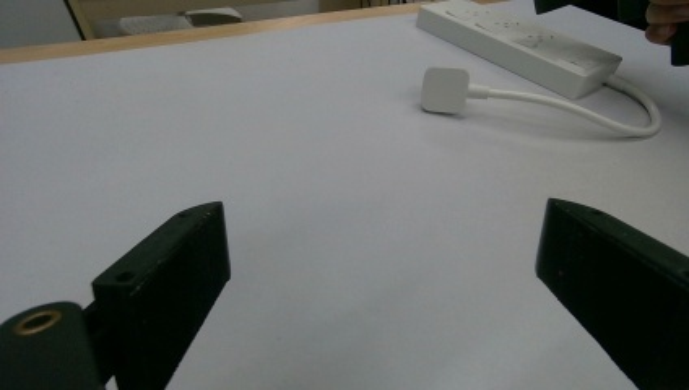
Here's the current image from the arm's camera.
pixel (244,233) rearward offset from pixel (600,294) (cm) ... 12
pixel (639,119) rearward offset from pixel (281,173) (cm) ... 8
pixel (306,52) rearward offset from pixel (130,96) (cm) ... 8
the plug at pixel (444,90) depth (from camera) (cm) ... 29
